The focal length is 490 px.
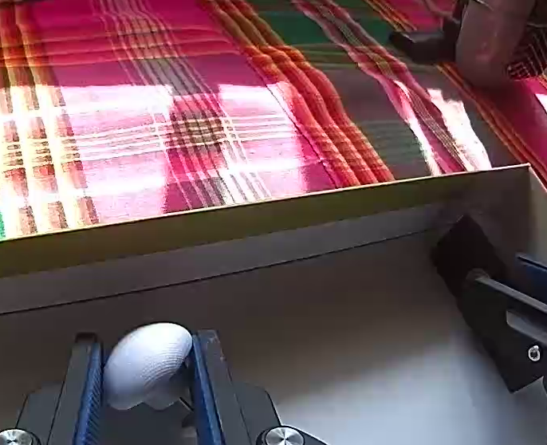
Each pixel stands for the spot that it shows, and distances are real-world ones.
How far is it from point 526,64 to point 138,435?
0.318 metres

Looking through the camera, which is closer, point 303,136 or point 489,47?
point 303,136

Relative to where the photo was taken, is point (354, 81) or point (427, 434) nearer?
point (427, 434)

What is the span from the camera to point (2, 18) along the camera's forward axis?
20.6 centimetres

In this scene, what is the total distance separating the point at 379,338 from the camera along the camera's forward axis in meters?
0.159

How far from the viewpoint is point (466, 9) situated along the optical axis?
0.281m

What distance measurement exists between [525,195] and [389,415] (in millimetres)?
116

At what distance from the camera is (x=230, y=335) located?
0.142 metres

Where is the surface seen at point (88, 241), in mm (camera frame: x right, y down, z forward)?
(-44, 5, 112)

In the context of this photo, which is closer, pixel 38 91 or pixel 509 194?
pixel 38 91

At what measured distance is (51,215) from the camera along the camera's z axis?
14.7 cm

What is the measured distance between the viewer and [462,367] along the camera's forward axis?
16.4 centimetres

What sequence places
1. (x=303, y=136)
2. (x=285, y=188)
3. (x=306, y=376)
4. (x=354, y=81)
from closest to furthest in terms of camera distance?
(x=306, y=376) → (x=285, y=188) → (x=303, y=136) → (x=354, y=81)

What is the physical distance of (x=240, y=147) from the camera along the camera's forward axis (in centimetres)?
19.4

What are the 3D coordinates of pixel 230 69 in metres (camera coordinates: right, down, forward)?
(-0.018, -0.073, 0.227)

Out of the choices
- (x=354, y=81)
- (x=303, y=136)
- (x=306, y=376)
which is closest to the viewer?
(x=306, y=376)

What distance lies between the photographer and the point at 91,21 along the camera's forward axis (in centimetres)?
22.3

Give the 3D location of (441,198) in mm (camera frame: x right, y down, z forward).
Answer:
(64, -9, 178)

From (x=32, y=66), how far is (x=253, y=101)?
10.0cm

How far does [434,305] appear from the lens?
0.579ft

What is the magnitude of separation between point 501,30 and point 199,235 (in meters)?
0.247

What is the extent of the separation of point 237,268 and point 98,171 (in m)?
0.061

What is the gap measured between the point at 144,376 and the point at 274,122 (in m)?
0.136
